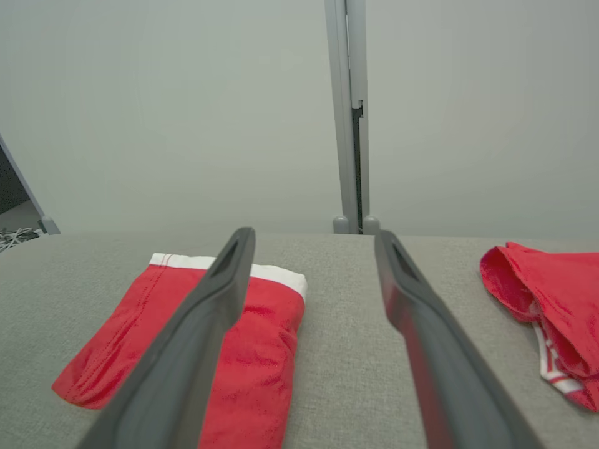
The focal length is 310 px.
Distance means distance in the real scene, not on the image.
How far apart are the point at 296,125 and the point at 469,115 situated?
34.1cm

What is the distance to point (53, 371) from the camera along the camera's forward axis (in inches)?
11.21

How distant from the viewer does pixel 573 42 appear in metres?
0.45

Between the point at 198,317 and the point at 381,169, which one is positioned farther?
the point at 381,169

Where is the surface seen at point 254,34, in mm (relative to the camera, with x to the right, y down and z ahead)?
(-87, -367, 593)

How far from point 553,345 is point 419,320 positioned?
0.22m

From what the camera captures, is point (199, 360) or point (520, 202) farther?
point (520, 202)

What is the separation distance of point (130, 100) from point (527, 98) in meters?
0.84

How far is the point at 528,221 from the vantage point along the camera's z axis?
614 millimetres

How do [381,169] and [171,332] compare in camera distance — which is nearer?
[171,332]

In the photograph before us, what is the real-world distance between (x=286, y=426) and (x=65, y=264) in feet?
1.42

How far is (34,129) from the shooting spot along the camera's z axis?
34.67 inches

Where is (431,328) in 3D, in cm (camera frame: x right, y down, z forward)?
(3.0, 2.4, 6.8)

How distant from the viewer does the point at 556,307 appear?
222 mm

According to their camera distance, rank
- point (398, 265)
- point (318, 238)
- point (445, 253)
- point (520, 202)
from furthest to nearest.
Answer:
point (520, 202) > point (318, 238) > point (445, 253) > point (398, 265)

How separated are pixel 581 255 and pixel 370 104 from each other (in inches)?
17.09

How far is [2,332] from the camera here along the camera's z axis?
1.133ft

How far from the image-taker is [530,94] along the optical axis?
507 mm

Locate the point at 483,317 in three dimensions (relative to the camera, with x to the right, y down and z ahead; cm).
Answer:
(16.5, 8.4, 26.7)

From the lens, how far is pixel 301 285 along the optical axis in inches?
11.00

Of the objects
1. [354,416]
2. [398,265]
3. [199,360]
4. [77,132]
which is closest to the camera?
[199,360]

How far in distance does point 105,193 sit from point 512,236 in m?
1.07

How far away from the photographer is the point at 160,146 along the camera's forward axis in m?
0.79
